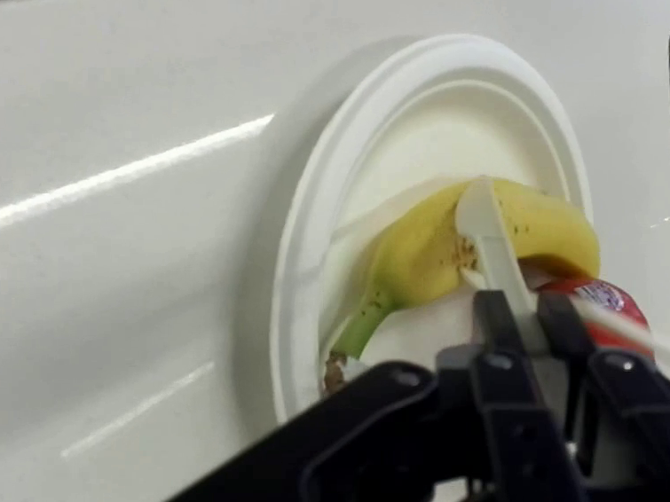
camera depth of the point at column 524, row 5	32.9 cm
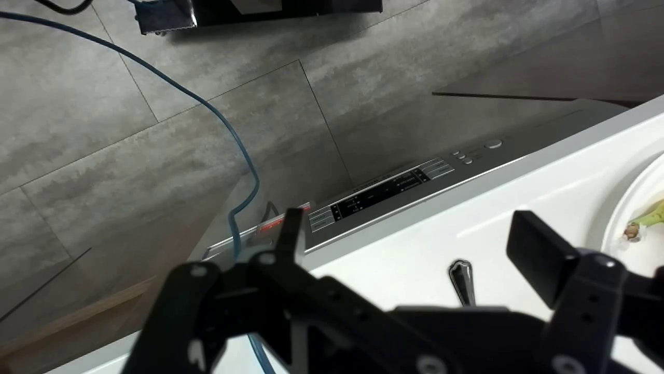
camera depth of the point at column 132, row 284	62.8 cm
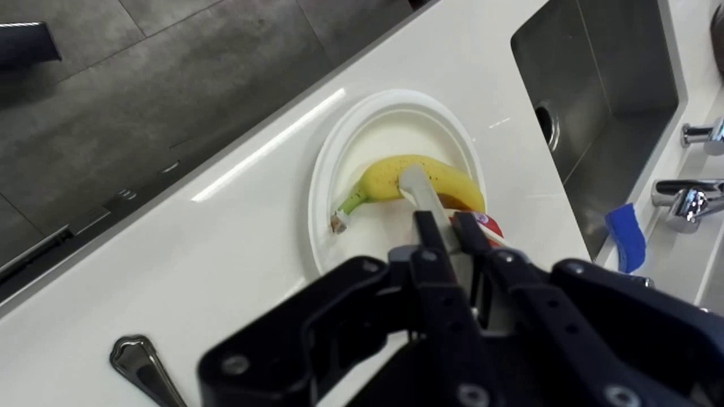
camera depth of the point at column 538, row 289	10.4 cm
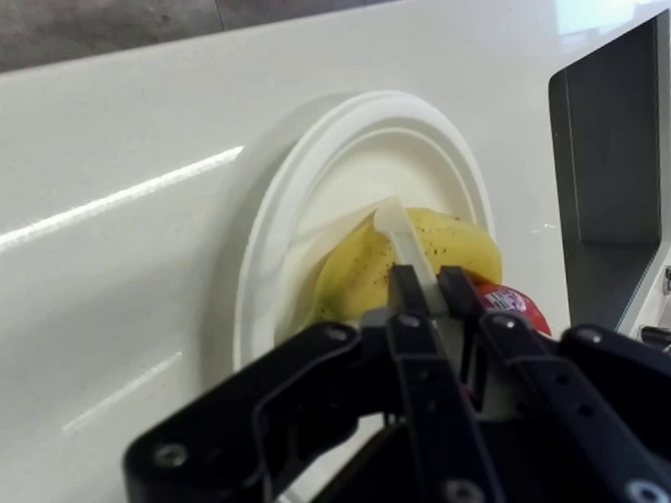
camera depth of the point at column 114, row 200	17.8 cm
